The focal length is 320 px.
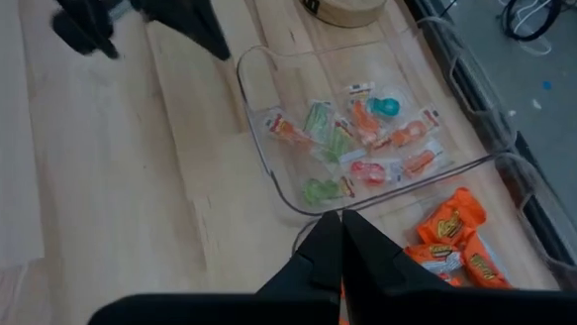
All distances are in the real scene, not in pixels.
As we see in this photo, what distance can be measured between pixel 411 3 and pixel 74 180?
0.522 meters

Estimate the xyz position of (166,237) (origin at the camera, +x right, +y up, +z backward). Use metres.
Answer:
(-0.125, -0.077, -0.334)

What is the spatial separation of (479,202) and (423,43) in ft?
0.849

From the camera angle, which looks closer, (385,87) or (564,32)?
(385,87)

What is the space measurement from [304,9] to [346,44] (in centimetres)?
8.2

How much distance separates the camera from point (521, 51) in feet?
5.608

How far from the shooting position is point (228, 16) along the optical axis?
0.449m

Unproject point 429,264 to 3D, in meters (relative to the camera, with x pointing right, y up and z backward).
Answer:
(0.147, -0.106, -0.329)

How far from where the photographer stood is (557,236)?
381 millimetres

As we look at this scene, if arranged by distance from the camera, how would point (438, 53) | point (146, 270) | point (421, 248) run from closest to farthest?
point (146, 270) < point (421, 248) < point (438, 53)

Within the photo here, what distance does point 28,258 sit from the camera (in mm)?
310

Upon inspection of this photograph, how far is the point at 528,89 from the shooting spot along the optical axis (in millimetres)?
1616

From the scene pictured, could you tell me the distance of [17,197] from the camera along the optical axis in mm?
329

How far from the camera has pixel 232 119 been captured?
0.393 meters

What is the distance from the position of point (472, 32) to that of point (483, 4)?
24.8 centimetres

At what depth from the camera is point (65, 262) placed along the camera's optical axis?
31.3cm

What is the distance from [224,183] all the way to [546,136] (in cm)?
177.6

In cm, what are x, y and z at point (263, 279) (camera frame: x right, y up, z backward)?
(-2.5, -12.1, -33.1)

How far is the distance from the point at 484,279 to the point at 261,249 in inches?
9.49

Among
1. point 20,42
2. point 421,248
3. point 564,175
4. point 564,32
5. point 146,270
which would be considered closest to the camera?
point 146,270

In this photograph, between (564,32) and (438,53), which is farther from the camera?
(564,32)

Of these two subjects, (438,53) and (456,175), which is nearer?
(456,175)

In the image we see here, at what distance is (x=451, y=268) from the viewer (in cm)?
33.6
